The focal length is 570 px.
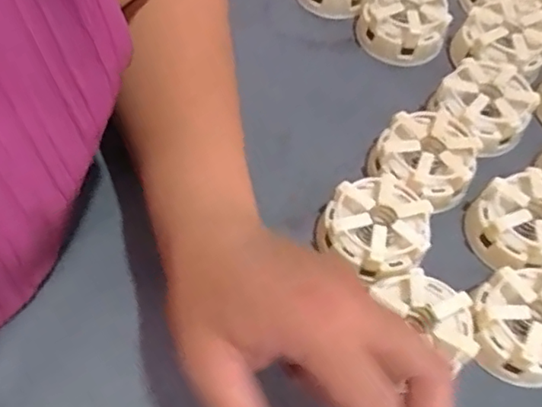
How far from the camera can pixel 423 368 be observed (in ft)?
0.74

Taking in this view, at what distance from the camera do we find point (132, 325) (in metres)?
0.33

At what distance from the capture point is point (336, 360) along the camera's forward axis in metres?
0.22

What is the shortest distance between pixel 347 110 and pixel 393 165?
13.0 cm

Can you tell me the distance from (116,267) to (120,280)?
10 mm

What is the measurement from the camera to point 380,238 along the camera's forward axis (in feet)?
1.16

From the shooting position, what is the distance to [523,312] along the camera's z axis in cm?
32.9

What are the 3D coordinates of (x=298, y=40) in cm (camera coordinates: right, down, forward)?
(2.0, -13.0, 50.9)

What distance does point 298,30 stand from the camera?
511 mm

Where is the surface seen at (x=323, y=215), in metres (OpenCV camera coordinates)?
(0.031, 0.010, 0.371)

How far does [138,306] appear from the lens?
336mm

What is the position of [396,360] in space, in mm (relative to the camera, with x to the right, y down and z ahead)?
(49, 64, 227)

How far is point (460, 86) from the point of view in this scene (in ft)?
1.44

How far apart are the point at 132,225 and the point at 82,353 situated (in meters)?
0.09

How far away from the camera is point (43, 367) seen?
0.31m
